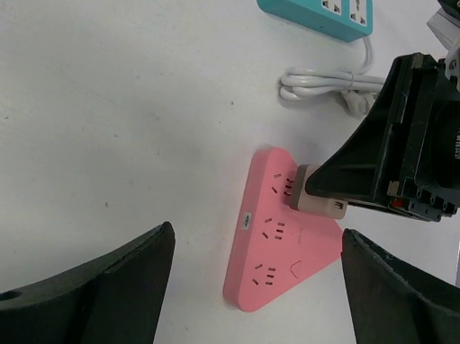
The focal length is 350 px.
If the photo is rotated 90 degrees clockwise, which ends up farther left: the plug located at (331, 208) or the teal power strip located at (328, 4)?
the plug

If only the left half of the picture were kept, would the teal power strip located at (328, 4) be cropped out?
yes

